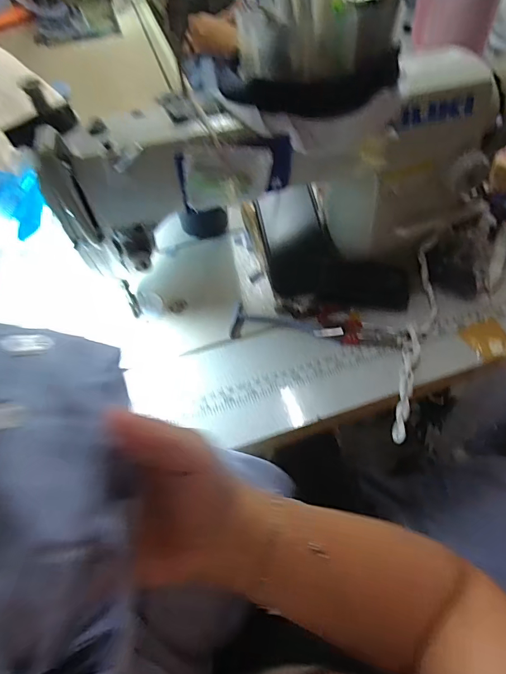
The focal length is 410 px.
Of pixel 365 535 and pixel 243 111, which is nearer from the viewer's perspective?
pixel 365 535

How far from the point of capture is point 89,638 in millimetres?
162

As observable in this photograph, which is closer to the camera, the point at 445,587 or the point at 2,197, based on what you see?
the point at 445,587

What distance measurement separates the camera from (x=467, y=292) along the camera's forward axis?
48.9cm

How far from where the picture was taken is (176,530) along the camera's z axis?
196 millimetres

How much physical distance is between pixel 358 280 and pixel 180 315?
221mm

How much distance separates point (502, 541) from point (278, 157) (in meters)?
0.53

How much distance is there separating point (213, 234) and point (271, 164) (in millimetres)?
240

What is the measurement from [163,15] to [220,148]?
135.5 centimetres

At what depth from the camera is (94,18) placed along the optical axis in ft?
3.71

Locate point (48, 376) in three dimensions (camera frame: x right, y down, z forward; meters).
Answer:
(-0.081, 0.015, 0.168)

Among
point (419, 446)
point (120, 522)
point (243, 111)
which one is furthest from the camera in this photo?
point (419, 446)

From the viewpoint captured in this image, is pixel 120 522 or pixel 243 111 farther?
pixel 243 111

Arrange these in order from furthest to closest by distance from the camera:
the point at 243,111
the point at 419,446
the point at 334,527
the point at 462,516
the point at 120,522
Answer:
the point at 419,446 > the point at 462,516 > the point at 243,111 > the point at 334,527 > the point at 120,522

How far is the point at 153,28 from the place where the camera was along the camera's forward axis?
104.4 cm

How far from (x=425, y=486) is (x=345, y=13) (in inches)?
23.92

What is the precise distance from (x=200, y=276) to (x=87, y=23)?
96.0cm

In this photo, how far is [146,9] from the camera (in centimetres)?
115.5

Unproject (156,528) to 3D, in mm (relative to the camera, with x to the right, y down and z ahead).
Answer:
(-43, 85, 187)

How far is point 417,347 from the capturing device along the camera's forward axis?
445 millimetres

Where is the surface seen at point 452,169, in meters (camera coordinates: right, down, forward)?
(0.204, -0.171, 0.415)

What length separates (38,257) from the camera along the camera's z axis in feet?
2.12

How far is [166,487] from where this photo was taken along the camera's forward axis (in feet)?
0.61
